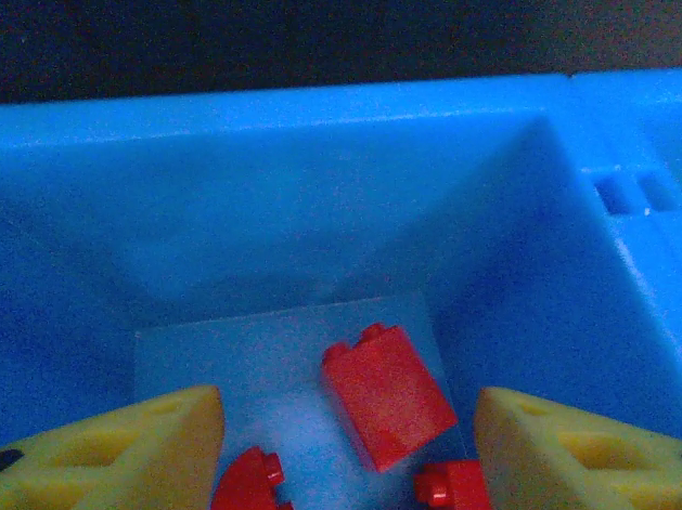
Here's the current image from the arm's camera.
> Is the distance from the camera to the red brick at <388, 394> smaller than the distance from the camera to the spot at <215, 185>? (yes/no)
No
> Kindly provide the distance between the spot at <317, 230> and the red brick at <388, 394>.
Best guess: 2.4 inches.
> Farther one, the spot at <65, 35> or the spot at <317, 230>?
I think the spot at <65, 35>.
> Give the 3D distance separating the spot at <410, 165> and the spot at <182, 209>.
Roughly 2.3 inches.
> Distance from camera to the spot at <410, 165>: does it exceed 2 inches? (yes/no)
Yes
